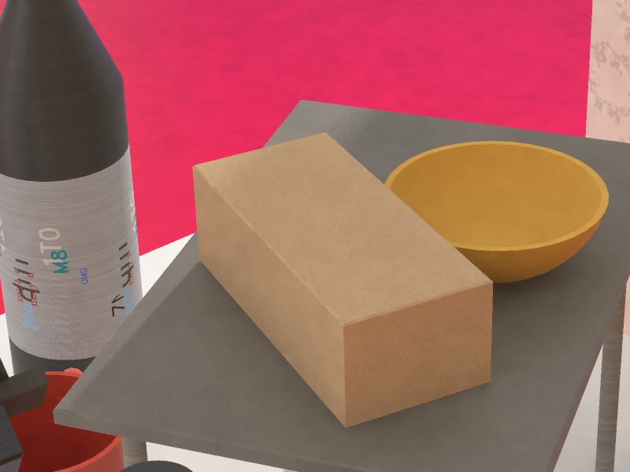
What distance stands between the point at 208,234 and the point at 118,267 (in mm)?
204

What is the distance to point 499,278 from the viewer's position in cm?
76.5

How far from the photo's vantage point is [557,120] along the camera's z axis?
3359 millimetres

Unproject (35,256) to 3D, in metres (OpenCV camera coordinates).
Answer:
(-0.146, 0.010, 0.963)

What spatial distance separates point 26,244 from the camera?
96.1 cm

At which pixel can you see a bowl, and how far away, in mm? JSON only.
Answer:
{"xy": [505, 204], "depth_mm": 826}

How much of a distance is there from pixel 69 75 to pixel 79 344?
0.15 metres

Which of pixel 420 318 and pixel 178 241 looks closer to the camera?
pixel 420 318

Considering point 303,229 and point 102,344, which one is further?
point 102,344

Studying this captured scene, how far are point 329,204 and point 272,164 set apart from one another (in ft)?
0.14

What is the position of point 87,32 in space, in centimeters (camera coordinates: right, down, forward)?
(-11.5, -10.3, 93.1)

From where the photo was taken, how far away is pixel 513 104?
342.2cm

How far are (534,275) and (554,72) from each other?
2.81 meters

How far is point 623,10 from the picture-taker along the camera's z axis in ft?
4.45

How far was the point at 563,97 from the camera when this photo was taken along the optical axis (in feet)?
11.28

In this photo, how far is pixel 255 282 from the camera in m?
0.75

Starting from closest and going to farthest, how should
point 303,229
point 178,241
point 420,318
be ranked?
1. point 420,318
2. point 303,229
3. point 178,241

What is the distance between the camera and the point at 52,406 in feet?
2.96
